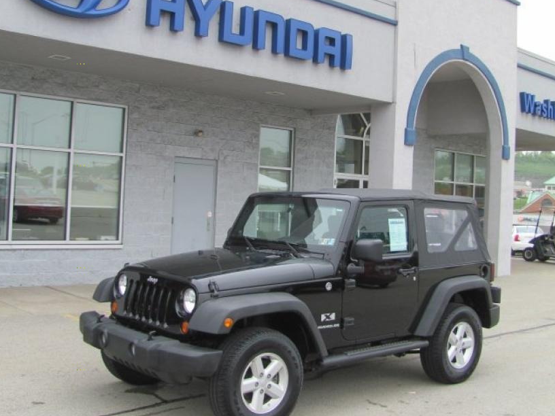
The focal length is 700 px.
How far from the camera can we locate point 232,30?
432 inches

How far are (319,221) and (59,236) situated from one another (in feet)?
23.0

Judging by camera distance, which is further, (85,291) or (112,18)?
(85,291)

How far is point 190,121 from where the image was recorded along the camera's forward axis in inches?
527

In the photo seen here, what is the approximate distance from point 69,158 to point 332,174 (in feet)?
20.8

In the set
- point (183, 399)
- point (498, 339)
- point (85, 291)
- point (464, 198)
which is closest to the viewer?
point (183, 399)

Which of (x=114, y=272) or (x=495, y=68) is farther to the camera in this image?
(x=495, y=68)

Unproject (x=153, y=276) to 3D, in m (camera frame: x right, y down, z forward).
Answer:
(-0.97, 0.53, 5.49)

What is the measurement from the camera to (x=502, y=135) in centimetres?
1664

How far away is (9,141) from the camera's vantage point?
1125 cm

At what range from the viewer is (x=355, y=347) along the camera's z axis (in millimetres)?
5967

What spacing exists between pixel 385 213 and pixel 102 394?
2923 millimetres

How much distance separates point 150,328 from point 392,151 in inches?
353

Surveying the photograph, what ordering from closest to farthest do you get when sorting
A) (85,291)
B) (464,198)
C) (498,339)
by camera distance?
1. (464,198)
2. (498,339)
3. (85,291)

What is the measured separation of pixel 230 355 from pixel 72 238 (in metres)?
7.76

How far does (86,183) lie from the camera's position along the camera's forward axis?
1218 centimetres

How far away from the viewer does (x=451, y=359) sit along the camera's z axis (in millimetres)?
6646

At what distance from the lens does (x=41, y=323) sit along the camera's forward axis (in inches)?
344

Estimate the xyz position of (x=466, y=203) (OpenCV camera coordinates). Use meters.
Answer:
(1.98, -0.05, 7.27)

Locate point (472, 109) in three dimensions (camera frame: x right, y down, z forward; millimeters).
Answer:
(4982, -2512, 17762)

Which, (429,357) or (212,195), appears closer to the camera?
(429,357)

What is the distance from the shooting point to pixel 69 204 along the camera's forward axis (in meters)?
12.0

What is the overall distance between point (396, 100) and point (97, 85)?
563cm
